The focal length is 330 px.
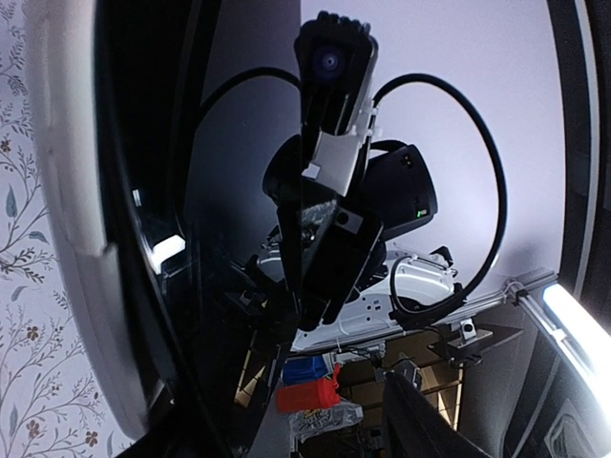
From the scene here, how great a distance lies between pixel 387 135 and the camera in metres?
0.64

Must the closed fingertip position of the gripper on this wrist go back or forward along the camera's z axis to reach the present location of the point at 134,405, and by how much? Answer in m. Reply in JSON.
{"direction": "back", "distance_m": 0.036}

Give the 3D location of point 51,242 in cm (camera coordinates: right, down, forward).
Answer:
(-26.1, 1.9, 26.9)

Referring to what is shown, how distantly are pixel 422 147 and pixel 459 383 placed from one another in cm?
587.2

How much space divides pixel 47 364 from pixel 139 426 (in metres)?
0.27

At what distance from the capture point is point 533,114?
0.61m

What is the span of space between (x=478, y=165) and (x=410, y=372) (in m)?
0.57

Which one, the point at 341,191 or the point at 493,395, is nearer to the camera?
the point at 341,191

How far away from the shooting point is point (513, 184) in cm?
67.8

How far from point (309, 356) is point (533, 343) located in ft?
10.79

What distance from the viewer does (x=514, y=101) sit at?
597mm

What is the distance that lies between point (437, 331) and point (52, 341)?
0.85 meters

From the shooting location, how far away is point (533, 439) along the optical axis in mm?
2722

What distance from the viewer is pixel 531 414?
9.292 feet

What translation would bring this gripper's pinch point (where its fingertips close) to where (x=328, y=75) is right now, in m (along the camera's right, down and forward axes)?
(0.011, -0.117, 0.038)

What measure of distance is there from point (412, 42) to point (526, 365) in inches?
154.10

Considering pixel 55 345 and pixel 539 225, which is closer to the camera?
pixel 55 345

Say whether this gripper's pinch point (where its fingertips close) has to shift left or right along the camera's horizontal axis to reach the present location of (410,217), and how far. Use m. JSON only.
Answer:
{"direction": "right", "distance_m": 0.075}

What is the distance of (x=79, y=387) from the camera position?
0.25m

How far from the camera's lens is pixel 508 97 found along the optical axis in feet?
1.95

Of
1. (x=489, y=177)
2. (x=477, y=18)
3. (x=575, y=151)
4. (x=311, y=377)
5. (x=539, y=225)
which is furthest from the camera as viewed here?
(x=575, y=151)

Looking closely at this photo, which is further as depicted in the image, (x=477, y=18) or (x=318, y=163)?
(x=477, y=18)

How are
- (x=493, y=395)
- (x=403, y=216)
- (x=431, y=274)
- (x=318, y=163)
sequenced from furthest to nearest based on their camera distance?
(x=493, y=395)
(x=431, y=274)
(x=403, y=216)
(x=318, y=163)

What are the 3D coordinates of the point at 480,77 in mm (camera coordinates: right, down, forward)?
(382, -315, 579)

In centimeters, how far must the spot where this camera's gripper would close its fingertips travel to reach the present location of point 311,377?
89.6

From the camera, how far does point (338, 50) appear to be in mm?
127

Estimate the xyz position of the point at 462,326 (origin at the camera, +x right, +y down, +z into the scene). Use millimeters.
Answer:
(453, 290, 817)
